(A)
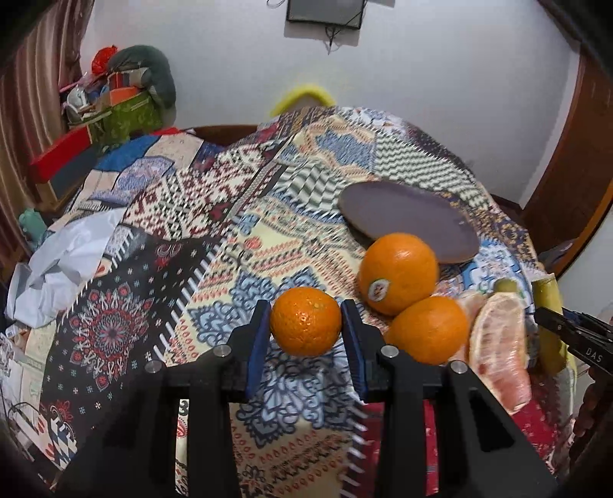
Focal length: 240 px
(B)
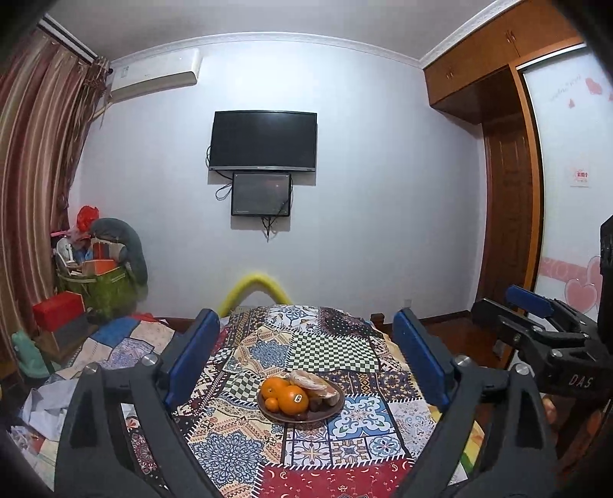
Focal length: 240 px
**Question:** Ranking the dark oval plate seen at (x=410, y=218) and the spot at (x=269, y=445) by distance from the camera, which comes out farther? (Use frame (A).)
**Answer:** The dark oval plate seen at (x=410, y=218).

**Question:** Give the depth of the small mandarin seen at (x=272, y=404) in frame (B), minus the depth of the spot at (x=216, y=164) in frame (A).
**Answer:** 4.1 inches.

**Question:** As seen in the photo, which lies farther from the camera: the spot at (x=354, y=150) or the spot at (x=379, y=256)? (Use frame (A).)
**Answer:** The spot at (x=354, y=150).

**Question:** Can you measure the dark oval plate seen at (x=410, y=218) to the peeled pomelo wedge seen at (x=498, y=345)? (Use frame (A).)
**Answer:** 7.8 inches.

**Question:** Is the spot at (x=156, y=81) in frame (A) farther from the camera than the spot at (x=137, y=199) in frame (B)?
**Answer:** No.

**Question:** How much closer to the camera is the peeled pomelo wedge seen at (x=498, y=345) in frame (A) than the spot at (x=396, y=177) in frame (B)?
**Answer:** 61.9 inches.

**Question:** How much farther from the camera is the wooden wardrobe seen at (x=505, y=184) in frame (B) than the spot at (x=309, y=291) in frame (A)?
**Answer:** 54.6 inches.

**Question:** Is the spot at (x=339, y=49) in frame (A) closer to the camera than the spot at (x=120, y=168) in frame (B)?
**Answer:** Yes.

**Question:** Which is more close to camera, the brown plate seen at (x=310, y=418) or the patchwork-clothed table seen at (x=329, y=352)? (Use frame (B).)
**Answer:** The brown plate.

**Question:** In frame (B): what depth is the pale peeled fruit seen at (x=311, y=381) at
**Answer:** 16.4 inches.

